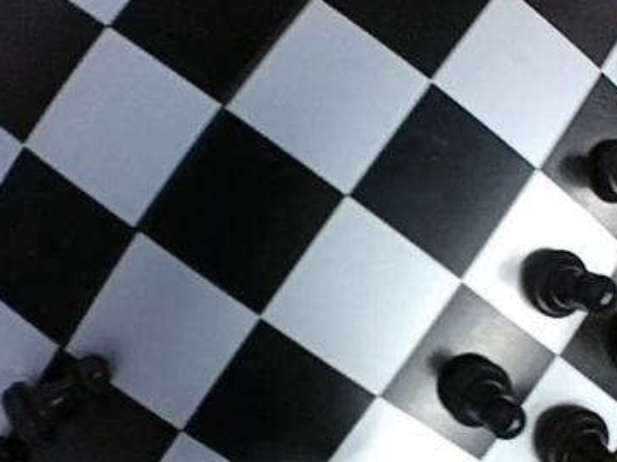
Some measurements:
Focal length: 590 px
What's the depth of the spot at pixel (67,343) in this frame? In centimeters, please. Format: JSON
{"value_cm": 12.1}
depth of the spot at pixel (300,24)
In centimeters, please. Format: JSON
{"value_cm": 12.3}
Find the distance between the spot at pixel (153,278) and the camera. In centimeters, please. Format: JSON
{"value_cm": 12.2}
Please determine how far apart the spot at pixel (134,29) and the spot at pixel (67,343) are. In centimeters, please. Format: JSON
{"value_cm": 7.0}
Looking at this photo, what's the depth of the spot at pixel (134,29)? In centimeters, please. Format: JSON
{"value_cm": 12.0}
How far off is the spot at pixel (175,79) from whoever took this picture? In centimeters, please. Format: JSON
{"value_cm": 12.1}
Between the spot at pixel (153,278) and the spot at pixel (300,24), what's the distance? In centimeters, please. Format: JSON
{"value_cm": 6.3}
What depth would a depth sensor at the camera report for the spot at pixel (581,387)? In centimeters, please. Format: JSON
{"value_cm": 13.0}
